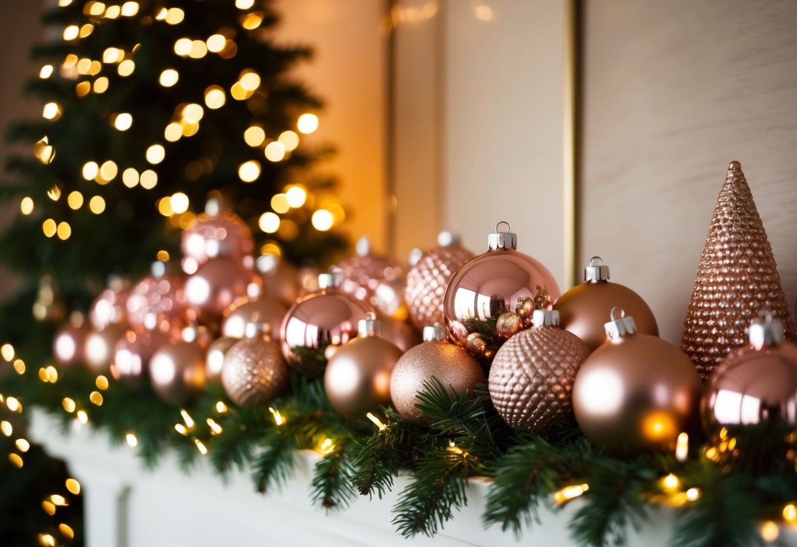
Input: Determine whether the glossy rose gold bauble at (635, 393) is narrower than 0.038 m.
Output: no
